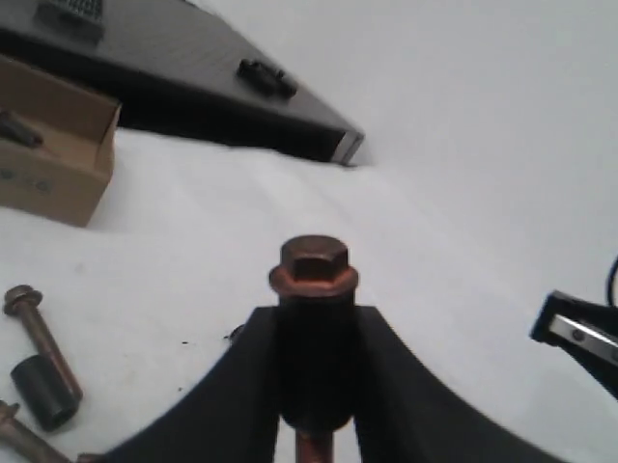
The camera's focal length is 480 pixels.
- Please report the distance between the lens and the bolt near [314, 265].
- Maybe 10.1 centimetres.
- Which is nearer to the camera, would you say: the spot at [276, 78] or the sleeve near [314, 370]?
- The sleeve near [314, 370] is nearer.
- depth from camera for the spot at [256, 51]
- It's 107.7 centimetres away.
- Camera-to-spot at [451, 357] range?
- I'd say 50.2 centimetres.
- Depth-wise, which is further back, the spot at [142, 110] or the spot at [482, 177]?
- The spot at [482, 177], it's more distant.
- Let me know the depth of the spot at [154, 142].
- 55.1 centimetres from the camera.
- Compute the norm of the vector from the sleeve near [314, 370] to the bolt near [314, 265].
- Roughly 2.3 centimetres.
